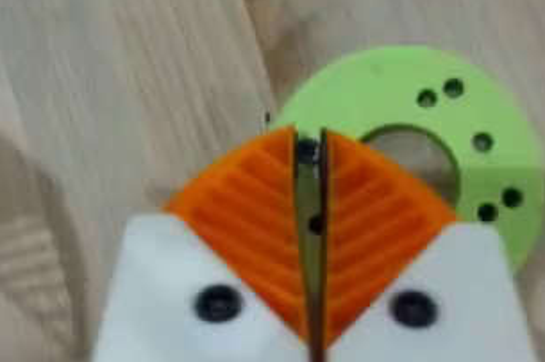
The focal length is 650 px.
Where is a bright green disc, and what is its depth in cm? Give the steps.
Pixel: (402, 86)
Edge pixels: (327, 66), (544, 197)
Span in pixels = sqrt((544 - 327)**2 + (197 - 66)**2) = 253 px
Actual span ~ 7.8 cm
Distance from the camera = focal length * actual span / span in pixels = 650 * 7.8 / 253 = 20.0 cm
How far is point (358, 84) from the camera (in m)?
0.205
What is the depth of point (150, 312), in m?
0.133
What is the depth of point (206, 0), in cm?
23.7
